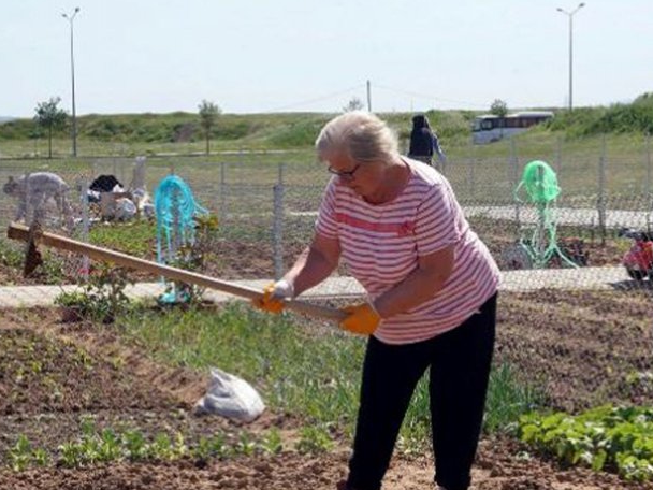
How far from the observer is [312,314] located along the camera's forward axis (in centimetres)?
609

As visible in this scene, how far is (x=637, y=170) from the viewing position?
3671 centimetres

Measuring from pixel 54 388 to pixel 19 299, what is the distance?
480 centimetres

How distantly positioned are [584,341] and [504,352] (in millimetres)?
815

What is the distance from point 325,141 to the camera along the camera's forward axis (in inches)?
218

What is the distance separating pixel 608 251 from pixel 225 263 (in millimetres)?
4028

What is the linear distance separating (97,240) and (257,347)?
10.9 metres

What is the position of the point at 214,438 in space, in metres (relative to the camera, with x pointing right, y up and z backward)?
(-0.50, -0.86, -7.62)

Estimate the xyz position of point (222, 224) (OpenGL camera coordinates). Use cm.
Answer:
(-126, 26, -2095)

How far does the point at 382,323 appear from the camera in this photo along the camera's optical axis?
592 cm

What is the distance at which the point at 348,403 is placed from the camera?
8.29 meters

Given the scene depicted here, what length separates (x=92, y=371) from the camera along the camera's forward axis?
10131 mm

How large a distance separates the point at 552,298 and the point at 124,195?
1394 cm

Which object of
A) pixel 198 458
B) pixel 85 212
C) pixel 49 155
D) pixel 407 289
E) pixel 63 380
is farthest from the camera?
pixel 49 155

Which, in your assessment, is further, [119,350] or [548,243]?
[548,243]

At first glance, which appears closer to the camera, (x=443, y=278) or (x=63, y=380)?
(x=443, y=278)

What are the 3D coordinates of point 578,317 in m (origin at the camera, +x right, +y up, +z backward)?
(1.80, -0.52, -12.11)

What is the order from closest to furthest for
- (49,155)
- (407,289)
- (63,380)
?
(407,289)
(63,380)
(49,155)

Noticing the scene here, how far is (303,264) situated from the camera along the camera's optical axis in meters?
6.04

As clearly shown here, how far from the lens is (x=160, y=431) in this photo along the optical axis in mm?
8204

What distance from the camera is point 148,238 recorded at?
70.3 ft

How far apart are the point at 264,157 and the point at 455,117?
23976 mm

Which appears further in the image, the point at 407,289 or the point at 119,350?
the point at 119,350
